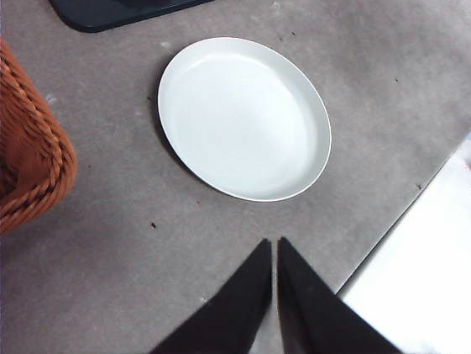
Question: If I'm looking through this camera, how far away is the wicker basket? (in cm) A rough figure will do.
Answer: 25 centimeters

Question: Would the plate make it through a 10 centimeters-wide passage?
Answer: No

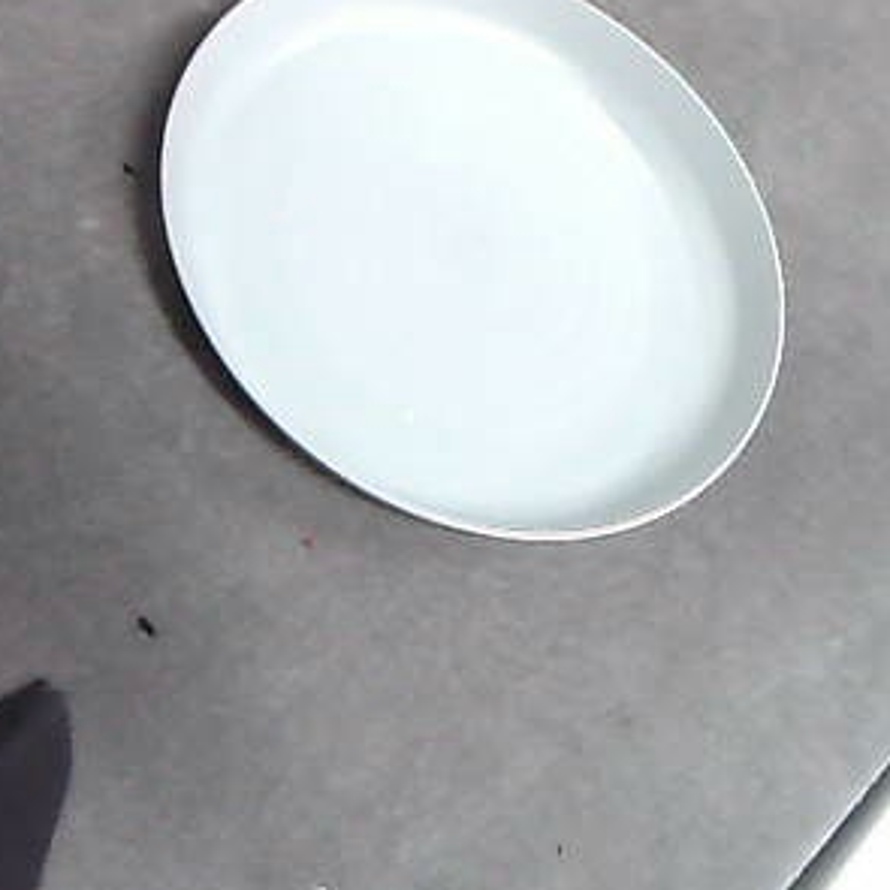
Question: If I'm looking through this camera, how far away is the plate? (in cm) A rough figure will do.
Answer: 40 centimeters

